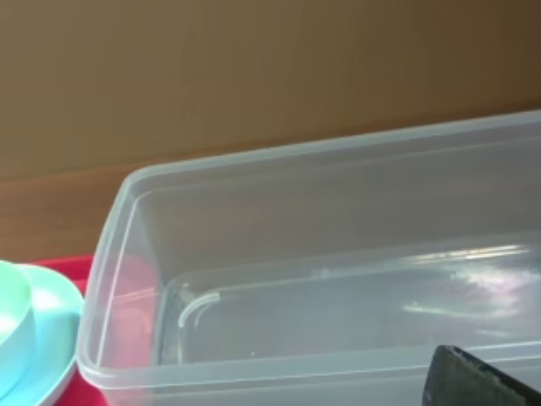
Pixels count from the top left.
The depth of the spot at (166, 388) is 20.6 centimeters.
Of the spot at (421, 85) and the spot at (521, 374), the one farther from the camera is the spot at (421, 85).
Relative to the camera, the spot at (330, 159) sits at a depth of 36.4 centimeters.
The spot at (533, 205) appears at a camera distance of 40.0 centimeters.
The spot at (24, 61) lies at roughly 55.2 centimeters from the camera.
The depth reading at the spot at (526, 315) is 36.4 centimeters.
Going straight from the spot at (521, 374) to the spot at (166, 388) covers 12.7 centimeters.
